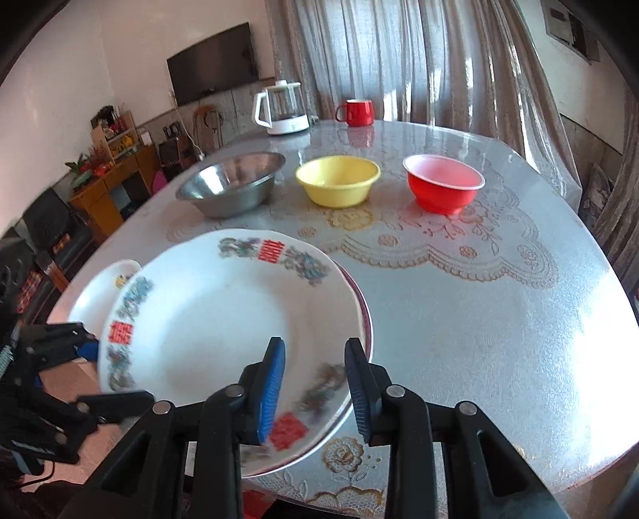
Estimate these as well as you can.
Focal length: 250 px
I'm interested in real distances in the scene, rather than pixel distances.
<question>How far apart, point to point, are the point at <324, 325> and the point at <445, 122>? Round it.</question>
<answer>Approximately 191 centimetres</answer>
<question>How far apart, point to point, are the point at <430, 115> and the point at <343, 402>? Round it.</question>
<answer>Approximately 192 centimetres</answer>
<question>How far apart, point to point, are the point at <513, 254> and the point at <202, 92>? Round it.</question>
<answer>Approximately 259 centimetres</answer>
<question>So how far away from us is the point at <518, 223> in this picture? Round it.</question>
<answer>Approximately 26 centimetres</answer>
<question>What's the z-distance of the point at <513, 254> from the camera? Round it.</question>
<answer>Approximately 22 centimetres</answer>
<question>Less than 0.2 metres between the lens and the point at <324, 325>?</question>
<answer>Yes</answer>
